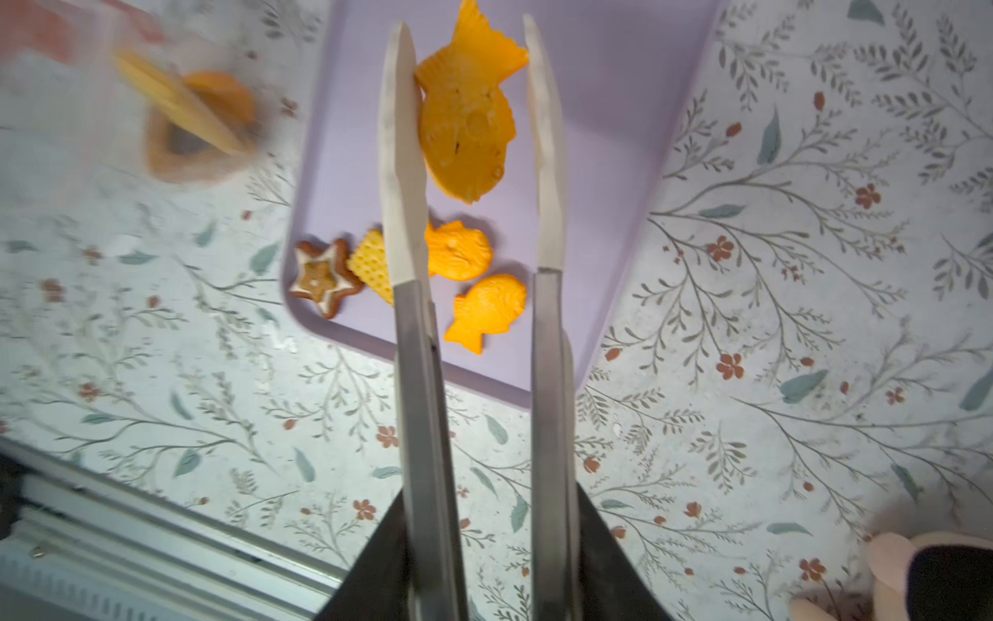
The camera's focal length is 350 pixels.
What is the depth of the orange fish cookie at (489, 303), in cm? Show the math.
True size: about 5.6 cm
Edges: (458, 342), (512, 276)
Size in pixels = sqrt((512 - 458)^2 + (342 - 276)^2) = 85 px
Depth = focal length * true size / size in pixels = 350 * 5.6 / 85 = 23.1 cm
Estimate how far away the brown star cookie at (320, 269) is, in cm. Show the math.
True size: about 4.6 cm
Edges: (297, 245), (346, 296)
Size in pixels = sqrt((346 - 297)^2 + (296 - 245)^2) = 71 px
Depth = focal length * true size / size in pixels = 350 * 4.6 / 71 = 22.7 cm
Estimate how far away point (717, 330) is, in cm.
23.9
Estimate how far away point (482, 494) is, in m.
0.271
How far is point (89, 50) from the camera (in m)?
0.240
